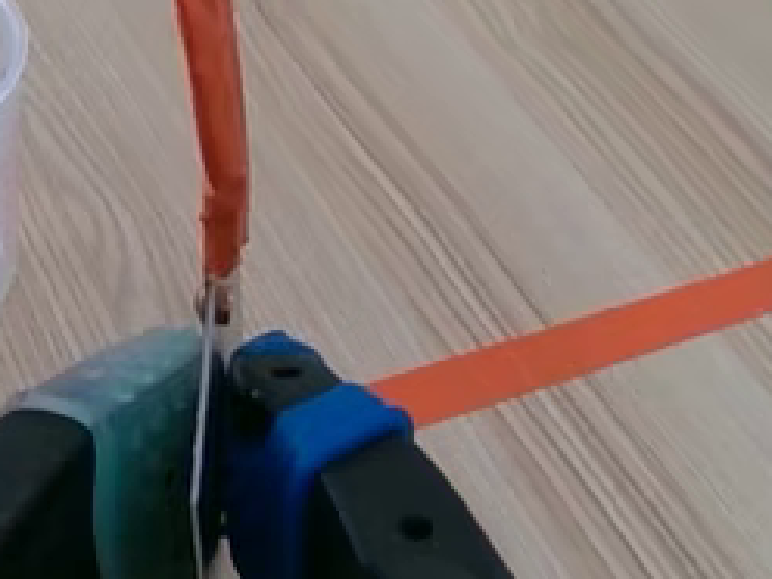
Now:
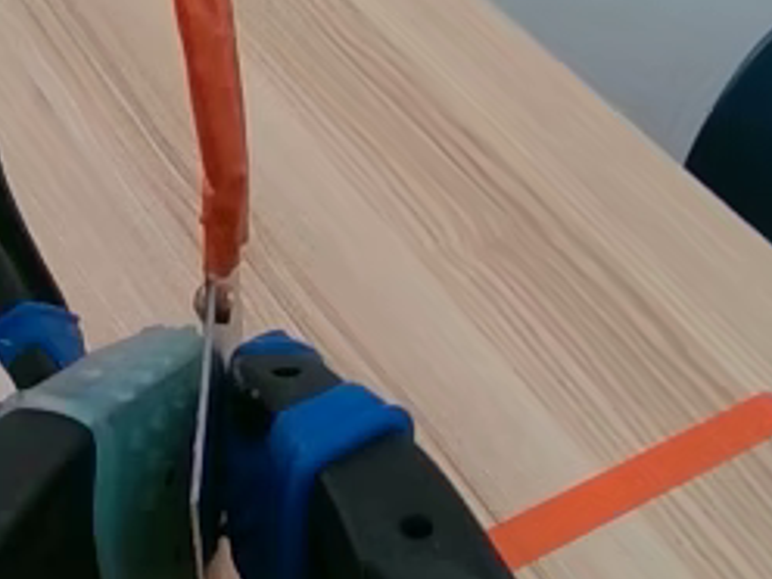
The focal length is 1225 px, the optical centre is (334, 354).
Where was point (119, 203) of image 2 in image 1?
out of view
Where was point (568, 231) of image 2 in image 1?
[647, 38]
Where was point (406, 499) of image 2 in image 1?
on the gripper
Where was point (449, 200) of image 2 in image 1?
out of view
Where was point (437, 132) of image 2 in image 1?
out of view
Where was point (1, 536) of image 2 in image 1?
on the gripper
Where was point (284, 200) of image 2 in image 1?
out of view
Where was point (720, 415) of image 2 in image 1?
out of view
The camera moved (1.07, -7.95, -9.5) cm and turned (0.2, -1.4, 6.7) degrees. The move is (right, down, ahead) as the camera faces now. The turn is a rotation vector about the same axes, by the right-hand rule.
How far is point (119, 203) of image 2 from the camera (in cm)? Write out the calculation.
Same point in image 1: out of view, so can't triangulate
Depth ≈ 58.6 cm
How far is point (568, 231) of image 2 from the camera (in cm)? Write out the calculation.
Same point in image 1: (647, 38)
Lens distortion: small
Corrected for the turn = (647, 38) rotated by (-0.2, 1.4, -6.7) degrees = (640, 4)
Parallax in y = 4 - 231 = -227 px
Pixels from centre = 4 - 354 = -350 px
Depth = (focal length * move down - pixels from centre * move ahead) / parallax = (1225 * (-7.95) - (-350) * (-9.5)) / (-227) = (-9738.75 - 3325) / (-227) = -13063.75 / (-227) = 57.5 cm
